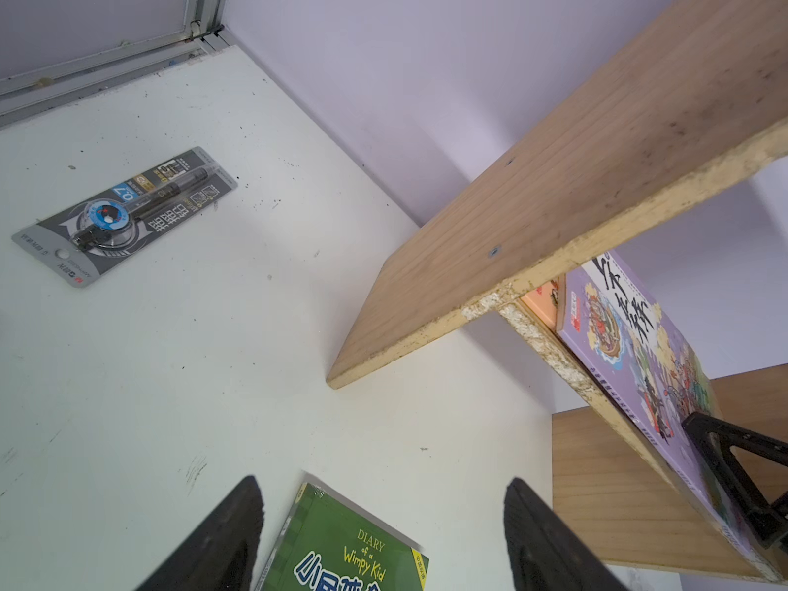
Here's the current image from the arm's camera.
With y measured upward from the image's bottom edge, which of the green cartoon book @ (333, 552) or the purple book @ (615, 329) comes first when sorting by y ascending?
the green cartoon book
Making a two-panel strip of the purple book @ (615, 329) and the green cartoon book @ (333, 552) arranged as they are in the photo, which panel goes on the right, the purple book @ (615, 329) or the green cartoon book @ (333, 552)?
the purple book
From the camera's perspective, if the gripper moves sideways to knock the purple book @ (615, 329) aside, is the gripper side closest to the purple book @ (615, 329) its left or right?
right
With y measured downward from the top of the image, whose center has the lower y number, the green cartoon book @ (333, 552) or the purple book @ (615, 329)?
the purple book
